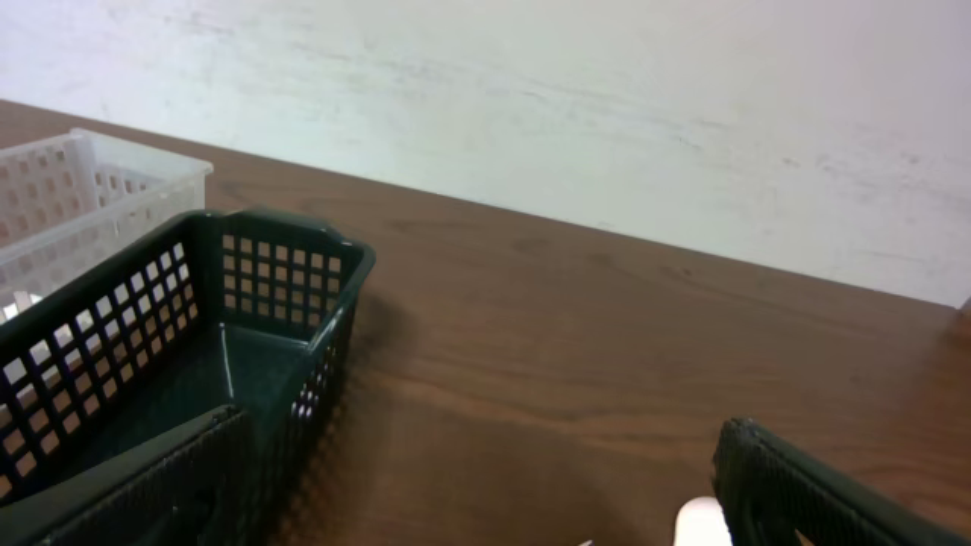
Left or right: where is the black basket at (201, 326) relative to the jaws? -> Left
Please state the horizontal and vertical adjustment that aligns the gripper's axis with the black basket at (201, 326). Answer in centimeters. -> 19.8 cm left, then 10.7 cm down
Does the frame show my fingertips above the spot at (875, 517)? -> Yes
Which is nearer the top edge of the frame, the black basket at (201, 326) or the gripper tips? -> The black basket at (201, 326)
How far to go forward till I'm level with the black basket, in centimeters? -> 22.3 cm
